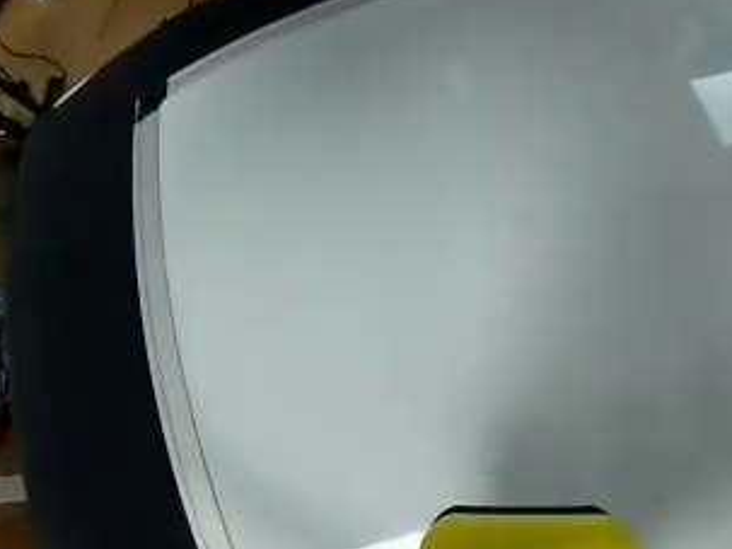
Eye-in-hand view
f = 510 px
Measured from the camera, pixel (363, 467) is 6.9 inches away.
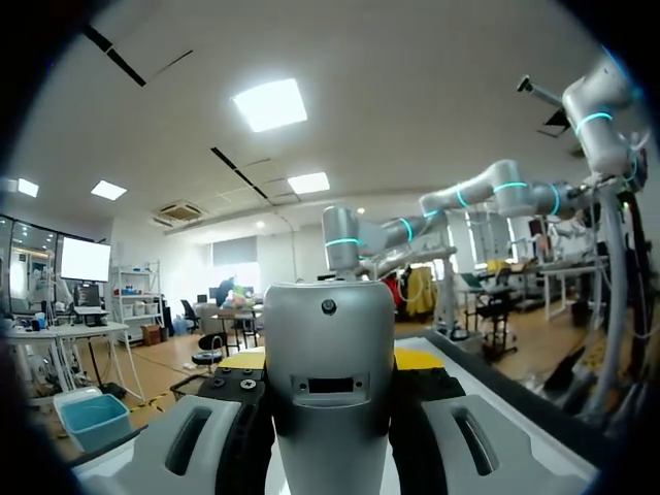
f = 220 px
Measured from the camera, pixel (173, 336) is 144.2 inches away.
